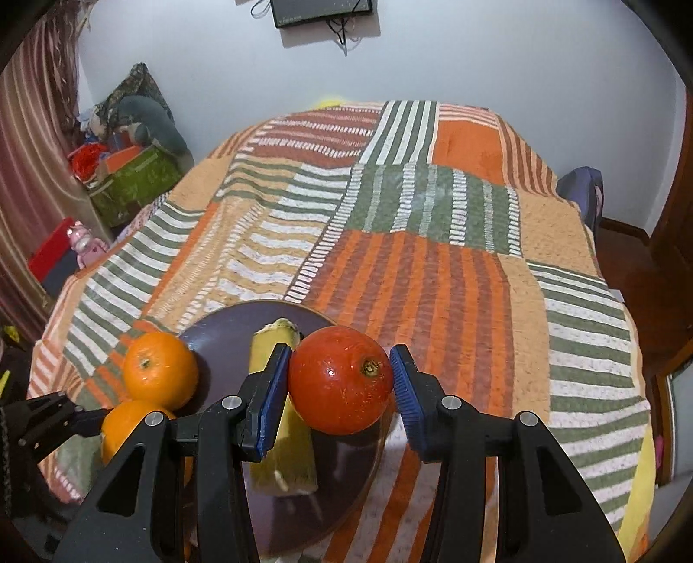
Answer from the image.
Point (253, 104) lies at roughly 1.015 meters from the camera.
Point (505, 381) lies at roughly 0.146 meters from the camera.
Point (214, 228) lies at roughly 0.307 meters from the camera.
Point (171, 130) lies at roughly 1.055 meters from the camera.
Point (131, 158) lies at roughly 0.966 meters from the camera.
